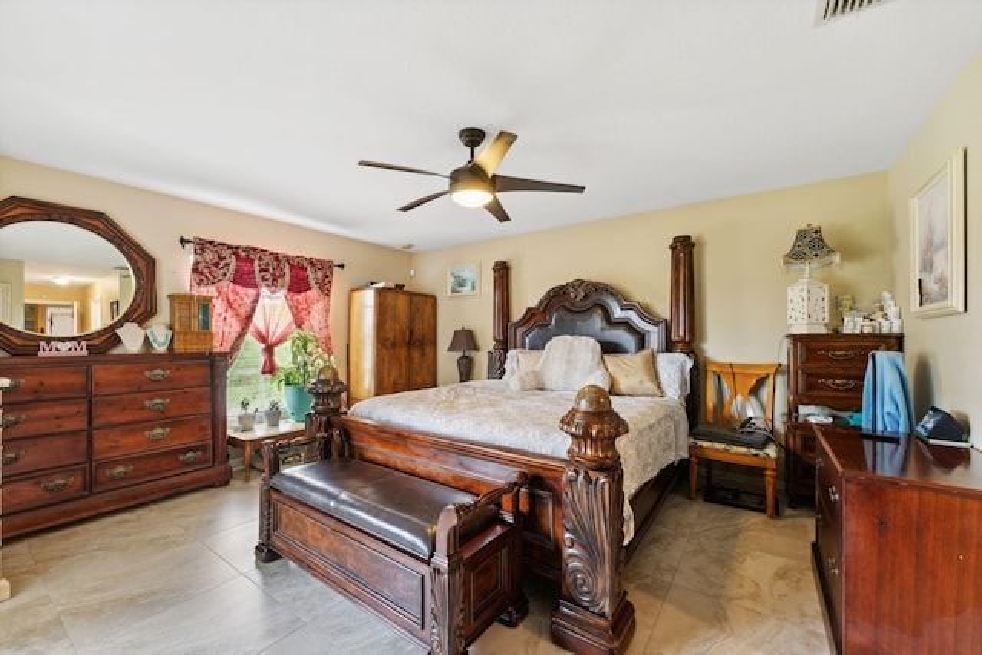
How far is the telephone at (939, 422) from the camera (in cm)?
175.3
